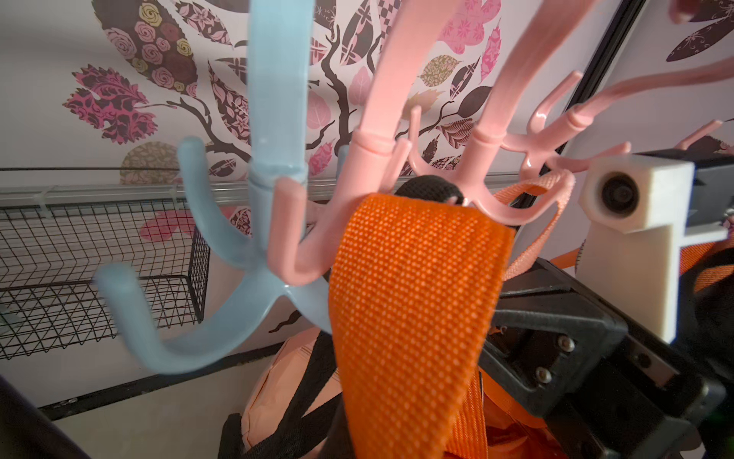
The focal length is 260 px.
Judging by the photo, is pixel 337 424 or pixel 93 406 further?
pixel 93 406

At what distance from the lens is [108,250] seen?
39.6 cm

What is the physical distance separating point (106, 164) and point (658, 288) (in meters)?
0.55

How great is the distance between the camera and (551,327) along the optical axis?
13.0 centimetres

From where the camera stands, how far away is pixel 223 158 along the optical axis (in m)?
0.40

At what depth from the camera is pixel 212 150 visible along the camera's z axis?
391mm

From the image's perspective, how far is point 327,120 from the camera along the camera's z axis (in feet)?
1.43

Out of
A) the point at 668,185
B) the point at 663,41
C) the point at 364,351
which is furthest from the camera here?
the point at 663,41

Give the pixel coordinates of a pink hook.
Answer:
(369, 167)

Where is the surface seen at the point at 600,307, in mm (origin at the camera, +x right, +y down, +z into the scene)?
(125, 44, 139)

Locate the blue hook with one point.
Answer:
(259, 222)

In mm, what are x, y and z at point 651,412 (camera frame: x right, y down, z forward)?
(129, 82, 117)

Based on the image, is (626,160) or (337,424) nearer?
(337,424)

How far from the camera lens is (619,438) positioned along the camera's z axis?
124mm

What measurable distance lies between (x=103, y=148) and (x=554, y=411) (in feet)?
1.72

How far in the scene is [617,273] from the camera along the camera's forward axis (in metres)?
0.14

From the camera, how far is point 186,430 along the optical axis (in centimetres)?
48.7

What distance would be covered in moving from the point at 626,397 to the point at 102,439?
740mm
